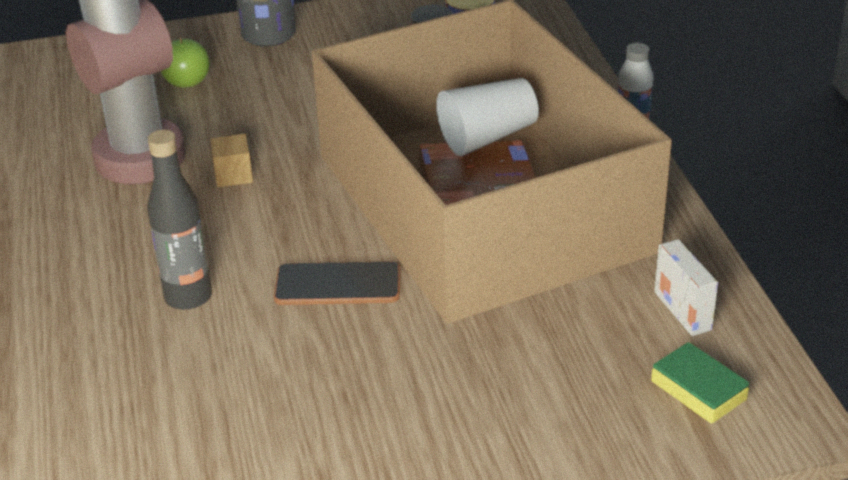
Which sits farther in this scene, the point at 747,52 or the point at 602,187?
the point at 747,52

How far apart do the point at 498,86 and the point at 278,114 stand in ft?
1.193

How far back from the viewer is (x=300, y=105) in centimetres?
206.5

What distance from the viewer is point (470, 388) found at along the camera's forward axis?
5.173 ft

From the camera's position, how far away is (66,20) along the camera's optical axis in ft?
13.947

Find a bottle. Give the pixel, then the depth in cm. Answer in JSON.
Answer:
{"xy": [176, 228], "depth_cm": 162.6}

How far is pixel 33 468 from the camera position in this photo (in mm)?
1499

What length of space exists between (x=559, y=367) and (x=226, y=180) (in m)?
0.567

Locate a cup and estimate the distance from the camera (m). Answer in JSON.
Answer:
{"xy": [485, 113], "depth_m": 1.835}

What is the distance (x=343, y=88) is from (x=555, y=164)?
0.330m

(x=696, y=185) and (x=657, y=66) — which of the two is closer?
(x=696, y=185)

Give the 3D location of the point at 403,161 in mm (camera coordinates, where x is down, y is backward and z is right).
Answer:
(-92, -1642, -24)

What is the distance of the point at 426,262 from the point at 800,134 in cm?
221.9

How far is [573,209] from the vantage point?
1.653 m

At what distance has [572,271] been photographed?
1.711 meters

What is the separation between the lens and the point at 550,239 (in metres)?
1.664

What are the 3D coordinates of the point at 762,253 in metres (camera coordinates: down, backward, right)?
(0.031, -3.250, 0.787)

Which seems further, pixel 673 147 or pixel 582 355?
pixel 673 147

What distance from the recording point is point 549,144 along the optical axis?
195.8 centimetres
